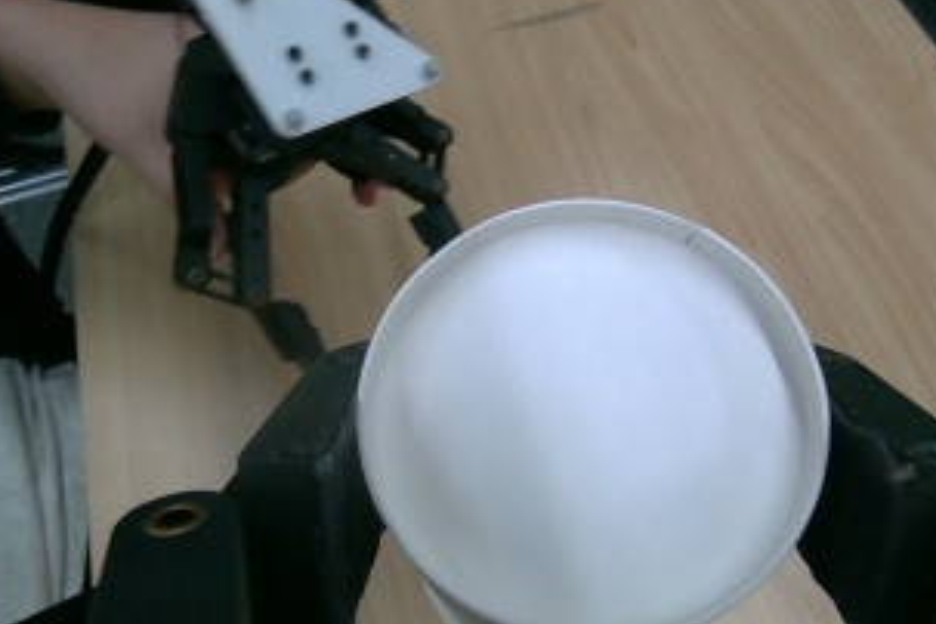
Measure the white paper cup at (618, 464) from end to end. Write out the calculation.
True span ≈ 5.4 cm
Endpoints: (455, 241), (725, 610)
Apparent span = √((725 - 455)² + (610 - 241)²) = 457 px
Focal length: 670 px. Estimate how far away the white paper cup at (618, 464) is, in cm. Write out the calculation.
Depth = focal length · true span / apparent span = 670 · 5.4 / 457 = 7.9 cm
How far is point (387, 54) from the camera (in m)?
0.23
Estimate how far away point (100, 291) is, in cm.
41.6
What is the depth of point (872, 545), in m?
0.07
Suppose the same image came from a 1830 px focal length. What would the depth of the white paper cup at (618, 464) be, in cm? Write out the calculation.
Depth = focal length · true span / apparent span = 1830 · 5.4 / 457 = 21.6 cm
